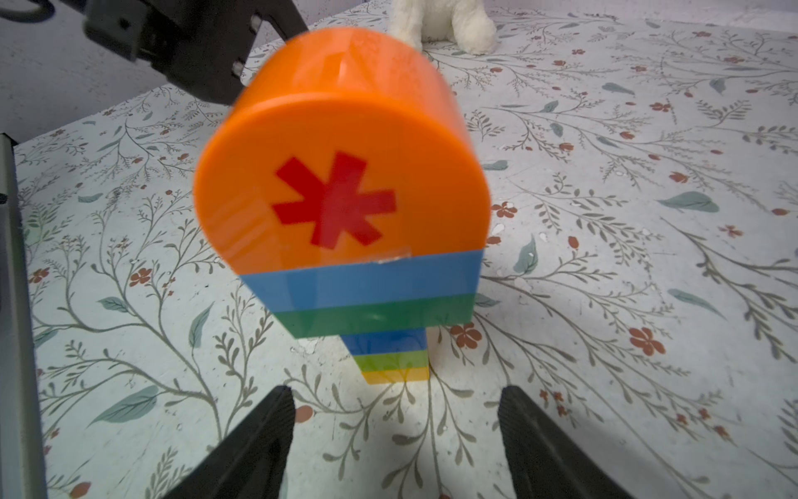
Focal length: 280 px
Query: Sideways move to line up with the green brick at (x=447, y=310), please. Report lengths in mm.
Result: 15 millimetres right
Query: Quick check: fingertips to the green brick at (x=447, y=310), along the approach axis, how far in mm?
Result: 6 millimetres
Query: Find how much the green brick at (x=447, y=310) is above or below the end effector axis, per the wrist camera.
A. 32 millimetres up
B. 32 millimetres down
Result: A
